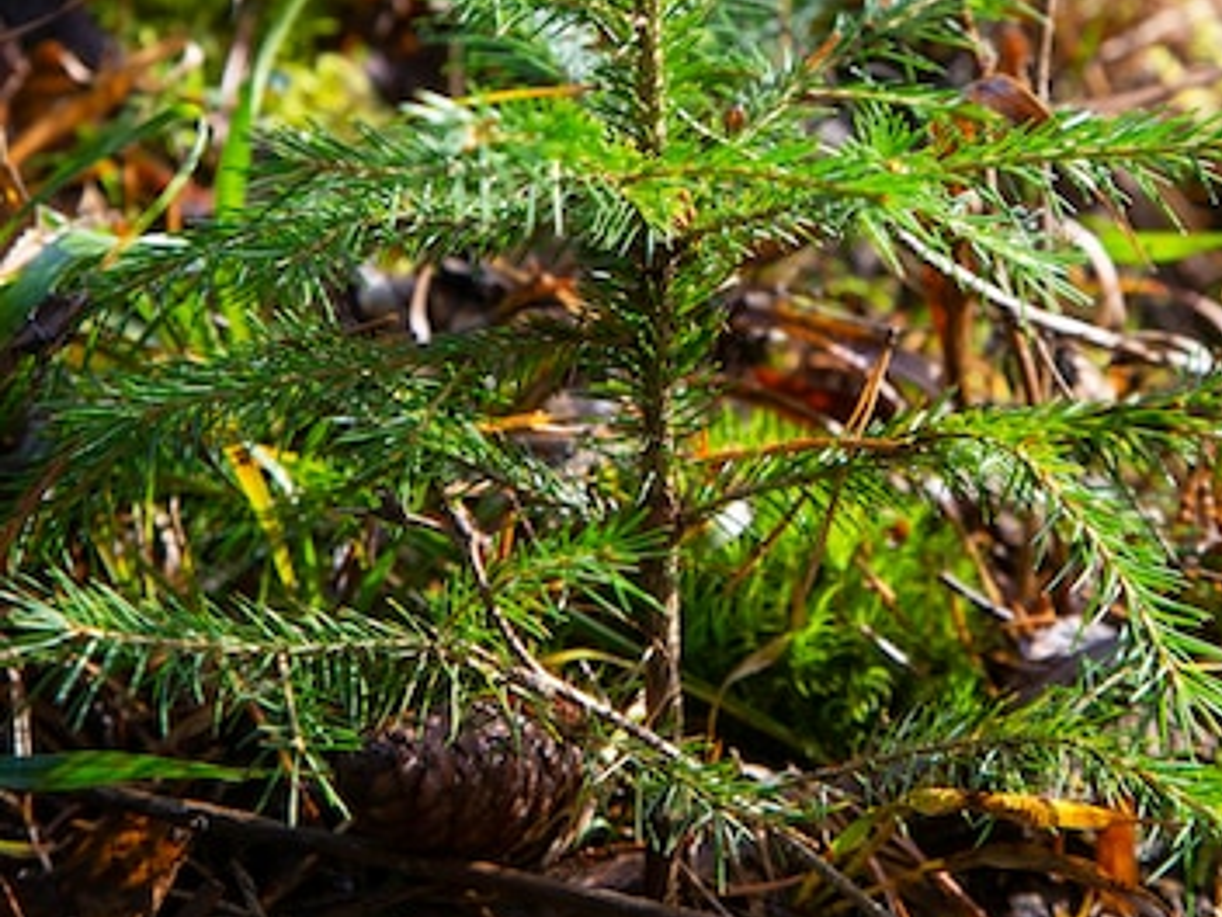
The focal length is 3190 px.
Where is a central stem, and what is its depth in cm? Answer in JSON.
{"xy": [661, 373], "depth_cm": 80.7}
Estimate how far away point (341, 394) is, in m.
0.786
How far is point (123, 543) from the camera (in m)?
0.912
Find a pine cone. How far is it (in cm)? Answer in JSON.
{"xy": [463, 786], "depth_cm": 82.3}
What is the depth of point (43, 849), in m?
0.852
